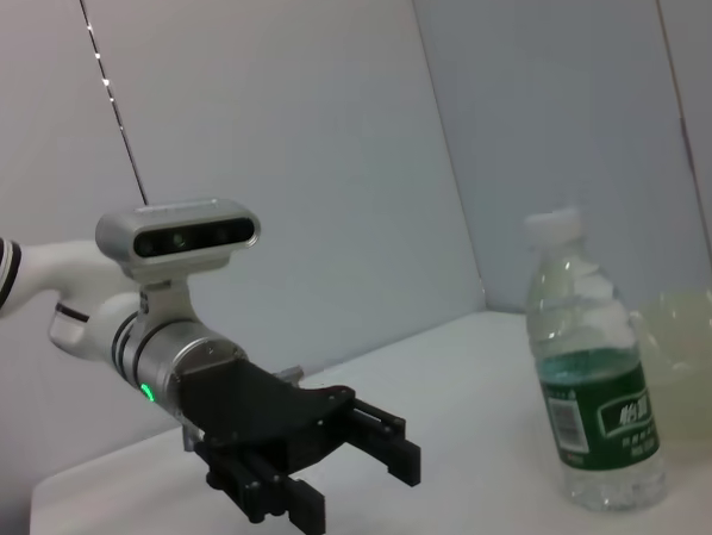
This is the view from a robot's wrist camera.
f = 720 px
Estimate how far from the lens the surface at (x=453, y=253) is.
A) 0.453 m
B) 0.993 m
B

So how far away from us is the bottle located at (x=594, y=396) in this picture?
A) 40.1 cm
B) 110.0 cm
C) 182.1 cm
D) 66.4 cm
A

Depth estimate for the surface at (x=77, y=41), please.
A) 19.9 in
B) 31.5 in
B

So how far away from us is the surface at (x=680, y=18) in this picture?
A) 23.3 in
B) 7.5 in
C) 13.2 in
A

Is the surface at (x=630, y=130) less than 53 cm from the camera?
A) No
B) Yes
A

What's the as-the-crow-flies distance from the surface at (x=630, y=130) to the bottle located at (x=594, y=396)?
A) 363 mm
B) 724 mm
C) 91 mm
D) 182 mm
A

